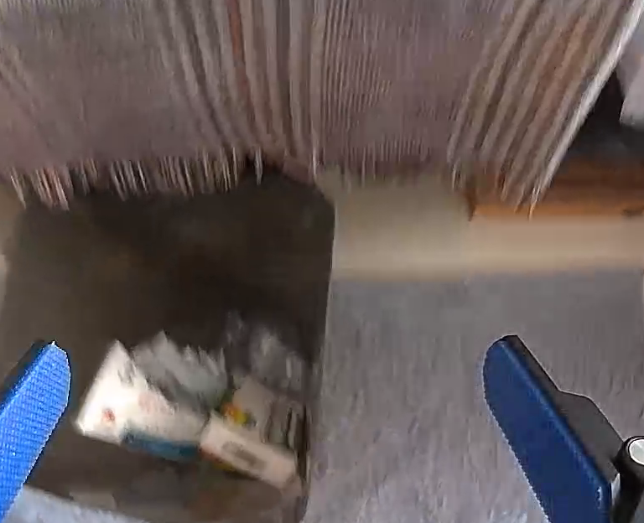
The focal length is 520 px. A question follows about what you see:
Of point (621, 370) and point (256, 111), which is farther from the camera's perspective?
point (621, 370)

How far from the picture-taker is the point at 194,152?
0.808ft

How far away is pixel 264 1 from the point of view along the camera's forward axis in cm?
15.2

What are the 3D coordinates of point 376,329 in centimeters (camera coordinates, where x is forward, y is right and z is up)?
(48.2, 5.2, -6.4)

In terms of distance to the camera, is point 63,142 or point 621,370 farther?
point 621,370

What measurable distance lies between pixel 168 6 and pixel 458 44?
0.103 meters

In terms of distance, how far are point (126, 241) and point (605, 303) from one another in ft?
1.536

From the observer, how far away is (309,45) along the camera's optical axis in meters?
0.174

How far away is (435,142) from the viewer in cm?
23.0

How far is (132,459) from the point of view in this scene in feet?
1.119

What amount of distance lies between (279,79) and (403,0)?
0.198 feet

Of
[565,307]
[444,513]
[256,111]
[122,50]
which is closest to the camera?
[122,50]

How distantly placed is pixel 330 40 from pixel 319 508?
401 millimetres

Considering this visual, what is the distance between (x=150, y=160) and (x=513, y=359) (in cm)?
21.1

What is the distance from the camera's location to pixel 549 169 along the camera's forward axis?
228 mm

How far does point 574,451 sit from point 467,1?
13.8 centimetres

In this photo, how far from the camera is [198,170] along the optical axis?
0.263m

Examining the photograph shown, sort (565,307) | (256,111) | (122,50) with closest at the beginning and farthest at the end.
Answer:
1. (122,50)
2. (256,111)
3. (565,307)

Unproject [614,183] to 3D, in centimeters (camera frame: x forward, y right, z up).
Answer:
(42.9, 27.8, 6.5)

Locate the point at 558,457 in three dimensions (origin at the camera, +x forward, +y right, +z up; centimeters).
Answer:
(8.1, 4.2, -3.5)

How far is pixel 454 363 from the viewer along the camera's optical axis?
0.470 metres

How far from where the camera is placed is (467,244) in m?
0.467

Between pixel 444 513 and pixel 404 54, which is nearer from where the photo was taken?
pixel 404 54
